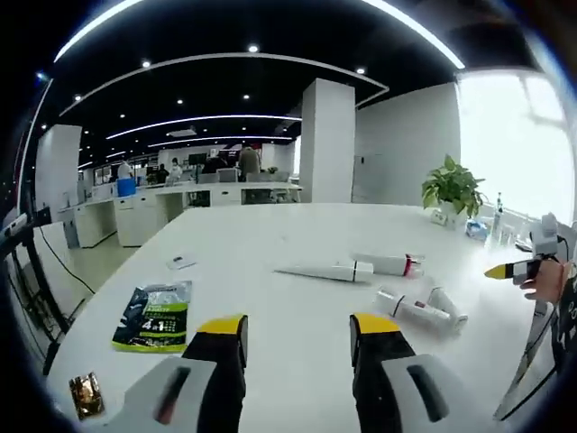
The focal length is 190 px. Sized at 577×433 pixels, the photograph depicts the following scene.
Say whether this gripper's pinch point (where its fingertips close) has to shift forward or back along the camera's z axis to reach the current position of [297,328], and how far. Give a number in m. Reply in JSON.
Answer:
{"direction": "forward", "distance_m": 0.098}

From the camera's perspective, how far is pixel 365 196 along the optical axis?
324.9 centimetres

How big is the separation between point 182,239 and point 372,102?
11.774ft

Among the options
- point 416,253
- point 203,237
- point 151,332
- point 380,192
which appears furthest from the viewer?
point 380,192

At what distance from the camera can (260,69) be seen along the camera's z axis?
218.2cm

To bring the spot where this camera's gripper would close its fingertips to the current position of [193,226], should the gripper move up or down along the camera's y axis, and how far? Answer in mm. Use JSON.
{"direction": "up", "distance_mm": 50}

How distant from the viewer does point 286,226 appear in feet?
2.148

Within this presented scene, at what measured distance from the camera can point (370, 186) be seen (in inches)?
122.08

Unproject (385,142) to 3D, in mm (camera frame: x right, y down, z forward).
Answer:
(1436, -1373, 2622)

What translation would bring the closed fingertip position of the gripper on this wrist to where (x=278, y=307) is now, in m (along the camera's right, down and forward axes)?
(-0.025, 0.069, 0.139)

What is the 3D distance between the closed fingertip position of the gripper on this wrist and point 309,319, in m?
0.140

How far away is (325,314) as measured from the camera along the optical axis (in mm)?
251

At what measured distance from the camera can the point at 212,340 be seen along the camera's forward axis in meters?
0.073

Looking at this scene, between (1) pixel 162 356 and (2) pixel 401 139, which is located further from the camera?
(2) pixel 401 139

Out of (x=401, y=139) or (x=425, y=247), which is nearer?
(x=425, y=247)

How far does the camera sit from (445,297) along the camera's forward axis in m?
0.216

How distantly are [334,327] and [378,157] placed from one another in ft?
10.474

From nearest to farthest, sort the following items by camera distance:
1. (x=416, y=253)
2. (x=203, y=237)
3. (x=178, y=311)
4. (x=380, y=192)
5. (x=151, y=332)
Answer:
(x=151, y=332)
(x=178, y=311)
(x=416, y=253)
(x=203, y=237)
(x=380, y=192)

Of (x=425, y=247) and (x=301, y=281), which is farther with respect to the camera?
(x=425, y=247)

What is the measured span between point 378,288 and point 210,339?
30.6cm

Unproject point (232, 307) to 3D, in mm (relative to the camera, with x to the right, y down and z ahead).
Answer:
(-97, 120, 256)

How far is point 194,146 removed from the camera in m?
4.230

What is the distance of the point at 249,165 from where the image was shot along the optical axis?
3395 mm

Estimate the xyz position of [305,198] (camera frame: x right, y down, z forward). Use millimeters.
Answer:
(131, -436, 2956)

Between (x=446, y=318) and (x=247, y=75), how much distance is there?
356.3 cm

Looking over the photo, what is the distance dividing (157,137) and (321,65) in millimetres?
4569

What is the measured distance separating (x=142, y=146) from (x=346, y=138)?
5344mm
